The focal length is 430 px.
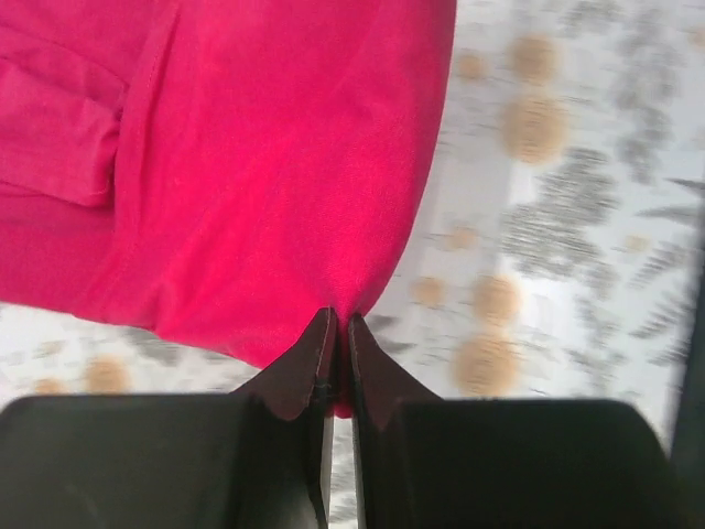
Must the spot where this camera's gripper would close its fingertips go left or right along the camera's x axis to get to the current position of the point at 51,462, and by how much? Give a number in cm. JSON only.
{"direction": "left", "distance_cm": 2.0}

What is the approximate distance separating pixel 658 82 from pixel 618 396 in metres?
0.190

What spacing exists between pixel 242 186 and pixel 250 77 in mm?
61

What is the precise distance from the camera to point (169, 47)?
9.87 inches

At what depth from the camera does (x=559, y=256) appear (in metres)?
0.259

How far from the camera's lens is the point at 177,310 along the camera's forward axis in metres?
0.244

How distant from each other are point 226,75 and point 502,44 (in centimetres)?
16.6

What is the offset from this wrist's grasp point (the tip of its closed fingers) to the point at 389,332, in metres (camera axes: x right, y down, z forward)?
(0.029, 0.021, 0.115)

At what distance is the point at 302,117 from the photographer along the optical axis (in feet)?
0.756

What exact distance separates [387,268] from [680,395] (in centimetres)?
23.2

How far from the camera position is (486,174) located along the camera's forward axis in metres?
0.261

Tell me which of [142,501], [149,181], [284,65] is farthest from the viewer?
[149,181]

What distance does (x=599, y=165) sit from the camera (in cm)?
25.8

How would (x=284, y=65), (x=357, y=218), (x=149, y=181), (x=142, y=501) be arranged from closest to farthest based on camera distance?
1. (x=142, y=501)
2. (x=357, y=218)
3. (x=284, y=65)
4. (x=149, y=181)

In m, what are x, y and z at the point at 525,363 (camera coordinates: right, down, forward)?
(0.110, 0.057, 0.261)

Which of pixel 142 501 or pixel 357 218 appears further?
pixel 357 218

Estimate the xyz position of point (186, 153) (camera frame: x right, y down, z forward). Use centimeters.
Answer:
(-9.1, -6.6, 24.9)

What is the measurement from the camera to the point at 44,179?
0.846 ft

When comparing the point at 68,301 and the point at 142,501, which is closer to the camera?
the point at 142,501

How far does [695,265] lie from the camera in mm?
255

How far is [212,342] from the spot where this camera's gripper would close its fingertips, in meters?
0.113

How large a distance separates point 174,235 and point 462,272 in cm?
17.0

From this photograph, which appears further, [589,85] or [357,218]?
[589,85]

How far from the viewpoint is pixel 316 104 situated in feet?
0.742

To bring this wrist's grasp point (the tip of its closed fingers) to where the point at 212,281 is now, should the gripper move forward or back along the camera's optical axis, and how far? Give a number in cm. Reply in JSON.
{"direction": "forward", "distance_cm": 8.9}

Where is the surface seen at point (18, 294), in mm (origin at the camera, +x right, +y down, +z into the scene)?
(-205, 17, 269)

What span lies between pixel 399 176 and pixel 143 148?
0.577 ft
